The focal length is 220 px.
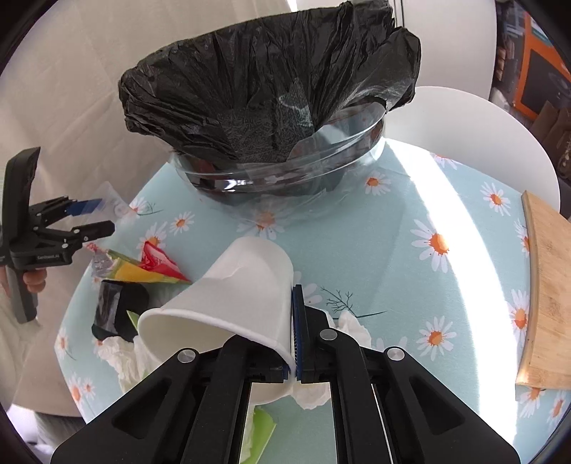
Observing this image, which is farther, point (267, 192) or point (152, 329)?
point (267, 192)

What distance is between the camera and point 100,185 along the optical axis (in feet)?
1.299

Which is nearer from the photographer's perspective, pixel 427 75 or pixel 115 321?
pixel 115 321

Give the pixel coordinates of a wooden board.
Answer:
(546, 286)

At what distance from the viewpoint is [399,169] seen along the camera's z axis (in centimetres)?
23.3

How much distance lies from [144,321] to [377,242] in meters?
0.190

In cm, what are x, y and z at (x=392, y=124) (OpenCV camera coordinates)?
(17.4, -18.5, 29.4)

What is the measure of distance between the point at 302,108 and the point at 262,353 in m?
0.116

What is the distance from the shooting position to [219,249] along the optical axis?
225 mm

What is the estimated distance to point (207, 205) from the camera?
0.872ft

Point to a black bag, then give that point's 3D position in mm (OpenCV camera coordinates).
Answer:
[271, 107], at (-7, -66, 98)

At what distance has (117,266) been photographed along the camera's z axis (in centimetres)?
13.9

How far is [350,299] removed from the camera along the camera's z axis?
17.1cm

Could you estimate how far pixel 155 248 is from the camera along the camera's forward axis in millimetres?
223

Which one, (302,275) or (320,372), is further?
(302,275)

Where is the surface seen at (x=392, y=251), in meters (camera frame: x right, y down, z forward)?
(0.098, 0.013, 0.184)

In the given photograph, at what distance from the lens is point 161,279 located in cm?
17.3

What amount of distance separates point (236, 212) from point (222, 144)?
13.8 centimetres

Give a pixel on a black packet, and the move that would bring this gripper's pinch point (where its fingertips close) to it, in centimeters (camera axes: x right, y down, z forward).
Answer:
[118,307], offset (-15.9, 2.9, 2.7)

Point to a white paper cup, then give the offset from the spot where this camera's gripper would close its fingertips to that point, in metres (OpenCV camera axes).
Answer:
(228, 296), offset (-0.025, -0.011, -0.039)

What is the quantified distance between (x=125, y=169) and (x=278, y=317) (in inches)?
23.43
